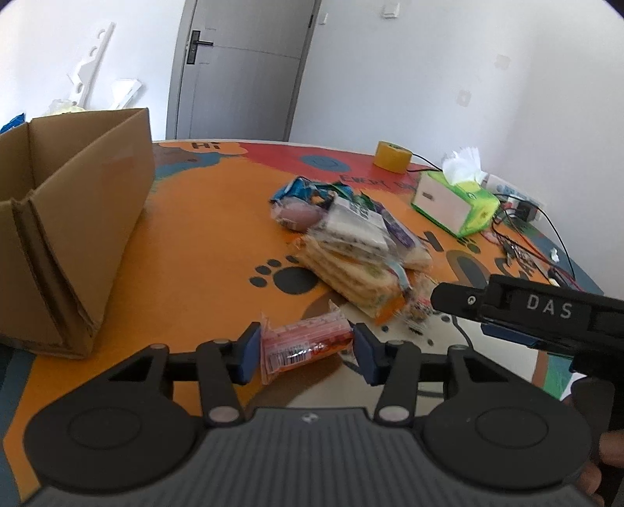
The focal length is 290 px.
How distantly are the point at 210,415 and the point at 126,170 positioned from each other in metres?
0.177

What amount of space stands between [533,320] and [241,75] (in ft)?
6.358

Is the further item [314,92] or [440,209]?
[314,92]

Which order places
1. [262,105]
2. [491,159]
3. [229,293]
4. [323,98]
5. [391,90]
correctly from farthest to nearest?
[262,105] → [323,98] → [391,90] → [491,159] → [229,293]

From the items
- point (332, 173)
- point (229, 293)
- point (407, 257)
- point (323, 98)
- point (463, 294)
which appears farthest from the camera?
point (323, 98)

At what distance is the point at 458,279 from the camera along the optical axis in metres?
0.276

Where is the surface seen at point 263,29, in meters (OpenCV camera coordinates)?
(-0.291, -1.446, 1.375)

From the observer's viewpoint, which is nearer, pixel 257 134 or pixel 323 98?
pixel 323 98

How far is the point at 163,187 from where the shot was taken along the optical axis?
0.302m

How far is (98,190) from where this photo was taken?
0.121 metres

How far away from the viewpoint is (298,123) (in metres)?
1.783

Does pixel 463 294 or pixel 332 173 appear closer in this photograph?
pixel 463 294

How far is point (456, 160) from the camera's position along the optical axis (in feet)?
1.189

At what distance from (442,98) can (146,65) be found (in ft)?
5.182

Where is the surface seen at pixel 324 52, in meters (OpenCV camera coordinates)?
(0.087, -1.238, 1.409)

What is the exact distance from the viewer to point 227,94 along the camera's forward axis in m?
1.570

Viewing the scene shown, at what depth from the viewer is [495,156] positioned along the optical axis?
0.691 metres

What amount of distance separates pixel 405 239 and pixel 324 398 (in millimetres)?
162

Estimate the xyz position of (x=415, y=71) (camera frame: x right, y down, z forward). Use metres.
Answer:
(0.406, -0.726, 0.892)

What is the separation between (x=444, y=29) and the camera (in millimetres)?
709

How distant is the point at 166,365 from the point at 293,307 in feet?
0.395

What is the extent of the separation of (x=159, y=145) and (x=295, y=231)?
34.0cm

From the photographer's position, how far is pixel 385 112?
1084 mm
